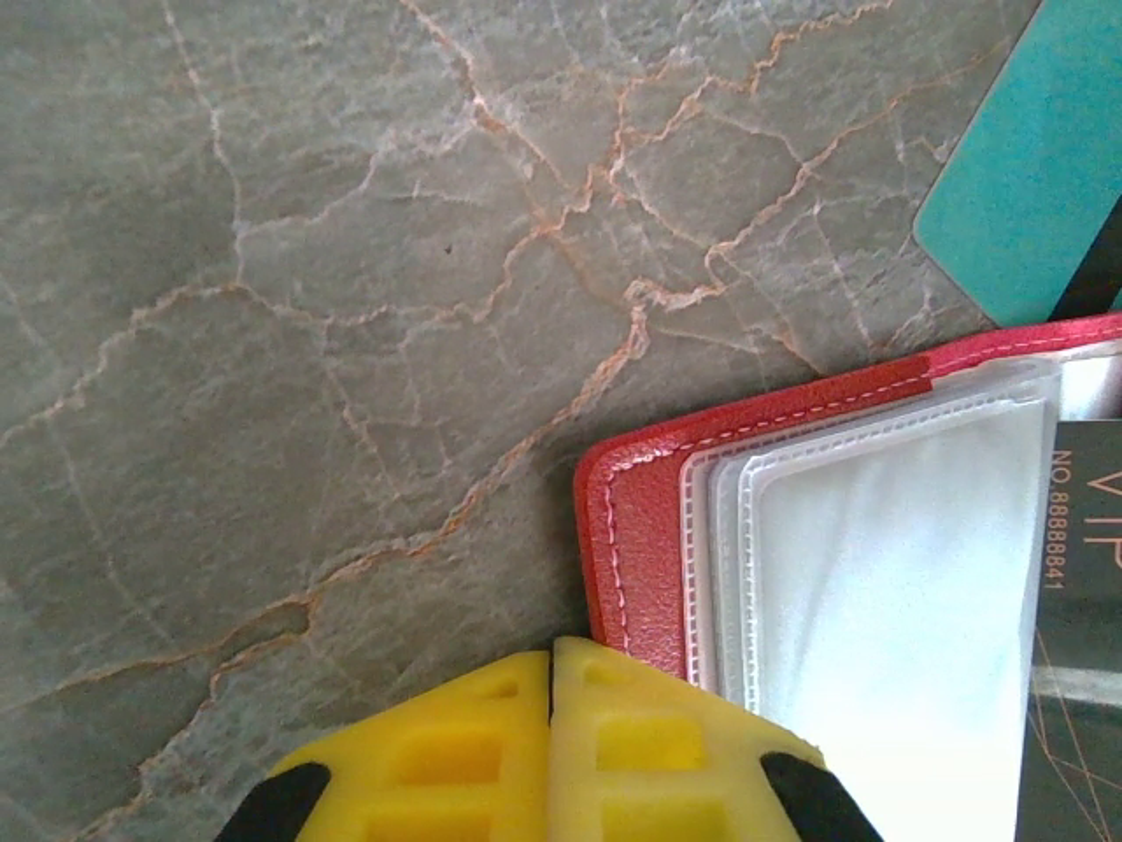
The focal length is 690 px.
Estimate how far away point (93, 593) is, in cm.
7.1
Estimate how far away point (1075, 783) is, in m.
0.127
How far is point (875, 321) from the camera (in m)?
0.101
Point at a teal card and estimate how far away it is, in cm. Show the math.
Position in the image: (1022, 200)
Opposite edges: (1018, 44), (1018, 323)
Size in the image = 323 - 44 = 279 px
Real size ≈ 4.2 cm
Distance = focal length * real size / size in the image = 690 * 4.2 / 279 = 10.4 cm
